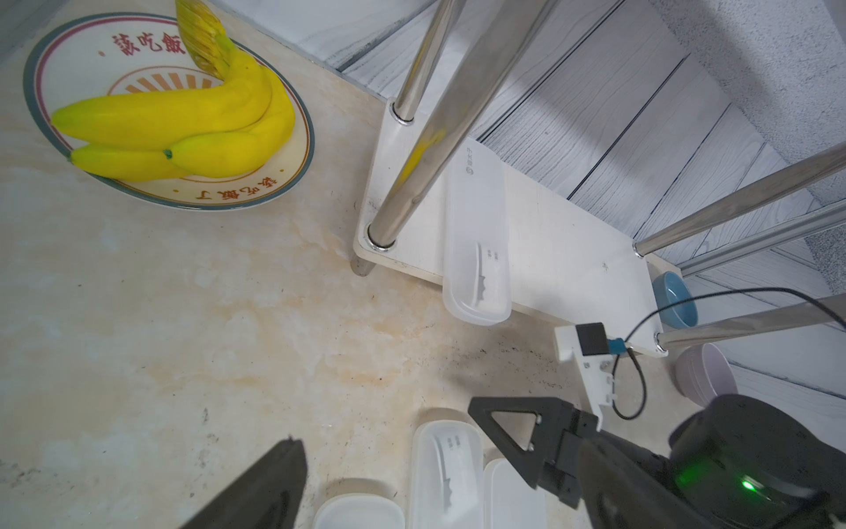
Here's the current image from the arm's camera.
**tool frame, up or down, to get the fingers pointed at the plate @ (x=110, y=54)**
up

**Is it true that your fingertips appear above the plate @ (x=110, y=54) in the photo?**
no

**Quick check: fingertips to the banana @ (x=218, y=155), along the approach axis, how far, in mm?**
188

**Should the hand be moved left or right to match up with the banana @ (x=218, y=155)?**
left

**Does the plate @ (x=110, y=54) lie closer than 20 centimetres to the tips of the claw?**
no

